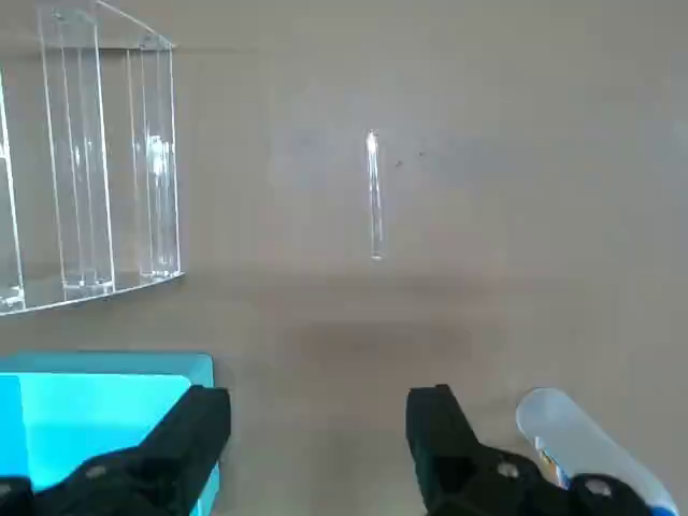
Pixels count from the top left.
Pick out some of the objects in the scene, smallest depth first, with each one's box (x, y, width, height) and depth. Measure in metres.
- white plastic tube: [516, 388, 163, 128], 0.544 m
- clear acrylic rack: [0, 0, 182, 314], 0.585 m
- turquoise plastic box: [0, 352, 219, 164], 0.617 m

